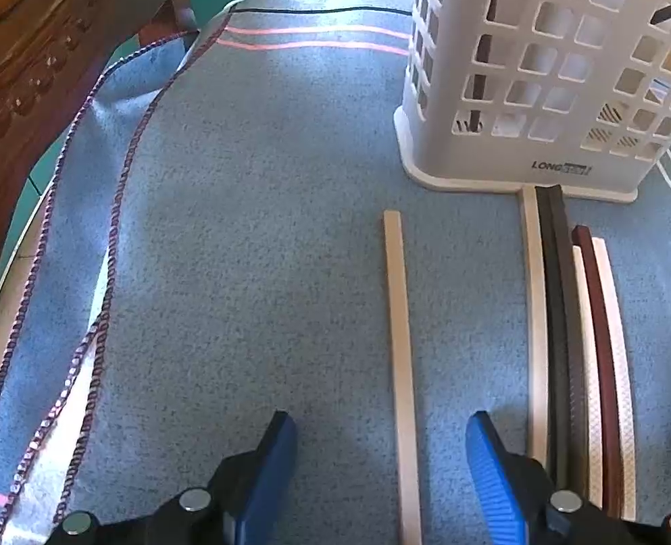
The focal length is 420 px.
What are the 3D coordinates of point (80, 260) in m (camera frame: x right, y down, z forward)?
(-0.104, -0.008, 0.145)

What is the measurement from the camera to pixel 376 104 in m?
0.198

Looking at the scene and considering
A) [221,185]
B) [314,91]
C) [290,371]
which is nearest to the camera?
[290,371]

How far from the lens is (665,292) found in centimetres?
14.0

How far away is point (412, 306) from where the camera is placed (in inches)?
5.53

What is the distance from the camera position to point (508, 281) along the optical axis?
148 millimetres

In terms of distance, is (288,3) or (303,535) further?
(288,3)

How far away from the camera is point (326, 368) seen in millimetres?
128

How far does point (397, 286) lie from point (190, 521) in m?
0.103

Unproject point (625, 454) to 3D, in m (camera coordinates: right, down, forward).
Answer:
(0.099, 0.060, 0.105)

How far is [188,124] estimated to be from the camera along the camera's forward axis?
16.9cm

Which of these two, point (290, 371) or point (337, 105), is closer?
point (290, 371)

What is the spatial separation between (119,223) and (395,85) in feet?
0.507

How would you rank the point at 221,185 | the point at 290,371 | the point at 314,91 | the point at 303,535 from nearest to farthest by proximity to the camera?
the point at 303,535 < the point at 290,371 < the point at 221,185 < the point at 314,91

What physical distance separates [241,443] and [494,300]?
10.0 centimetres

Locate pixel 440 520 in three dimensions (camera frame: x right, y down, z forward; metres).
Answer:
(0.030, 0.072, 0.102)

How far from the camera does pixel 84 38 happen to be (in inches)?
4.54

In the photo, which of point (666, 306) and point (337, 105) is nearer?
point (666, 306)

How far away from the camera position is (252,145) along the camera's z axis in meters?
0.171

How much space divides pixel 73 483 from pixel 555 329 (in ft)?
0.552

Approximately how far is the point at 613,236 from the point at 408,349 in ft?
0.378

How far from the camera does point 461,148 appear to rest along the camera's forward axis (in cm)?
15.8

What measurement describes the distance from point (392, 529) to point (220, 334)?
0.081m
